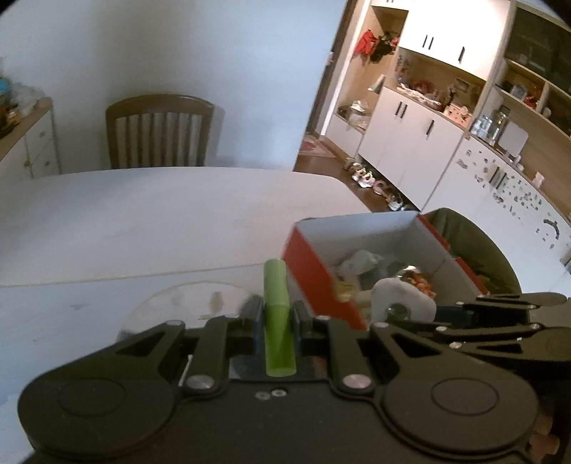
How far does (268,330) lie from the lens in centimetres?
13.7

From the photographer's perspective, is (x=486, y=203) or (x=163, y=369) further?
(x=486, y=203)

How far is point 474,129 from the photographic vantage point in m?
1.464

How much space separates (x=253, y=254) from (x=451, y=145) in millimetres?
1984

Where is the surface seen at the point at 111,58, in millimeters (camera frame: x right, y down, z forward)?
(-691, -751, 714)

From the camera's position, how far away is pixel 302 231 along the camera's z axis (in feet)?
1.127

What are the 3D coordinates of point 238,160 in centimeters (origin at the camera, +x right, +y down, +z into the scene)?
(-22.9, -43.7, 135.0)

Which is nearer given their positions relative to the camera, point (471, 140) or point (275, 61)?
point (275, 61)

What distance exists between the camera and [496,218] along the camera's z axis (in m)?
1.406

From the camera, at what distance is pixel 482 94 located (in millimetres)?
1304

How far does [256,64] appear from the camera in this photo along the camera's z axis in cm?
100.0

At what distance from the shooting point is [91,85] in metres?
0.750

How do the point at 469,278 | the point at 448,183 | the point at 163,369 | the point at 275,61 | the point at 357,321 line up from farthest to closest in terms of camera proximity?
1. the point at 448,183
2. the point at 275,61
3. the point at 469,278
4. the point at 357,321
5. the point at 163,369

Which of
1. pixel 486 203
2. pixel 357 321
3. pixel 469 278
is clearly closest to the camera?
pixel 357 321

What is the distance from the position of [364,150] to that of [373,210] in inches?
29.60

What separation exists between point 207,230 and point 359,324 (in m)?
0.295

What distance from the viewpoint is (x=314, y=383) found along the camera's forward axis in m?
0.062

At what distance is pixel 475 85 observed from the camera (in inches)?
60.08

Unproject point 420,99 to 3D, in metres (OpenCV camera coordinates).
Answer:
(1.226, -1.267, 1.862)

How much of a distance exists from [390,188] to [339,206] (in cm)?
201.3

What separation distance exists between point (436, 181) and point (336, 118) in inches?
60.06

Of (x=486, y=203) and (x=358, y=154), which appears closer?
(x=486, y=203)

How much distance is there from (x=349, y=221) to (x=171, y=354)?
1.123 ft
